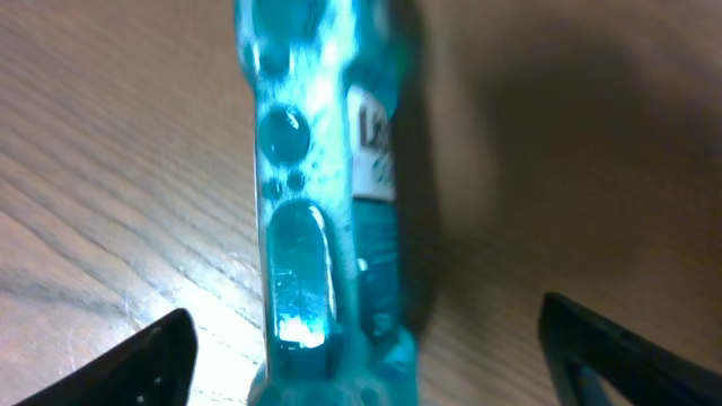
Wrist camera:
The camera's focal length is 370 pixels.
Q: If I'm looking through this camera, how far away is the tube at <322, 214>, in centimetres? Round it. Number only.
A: 8
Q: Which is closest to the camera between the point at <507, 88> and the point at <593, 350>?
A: point at <593, 350>
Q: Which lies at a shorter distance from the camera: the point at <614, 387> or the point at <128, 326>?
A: point at <614, 387>
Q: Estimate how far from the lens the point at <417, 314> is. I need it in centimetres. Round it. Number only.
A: 14
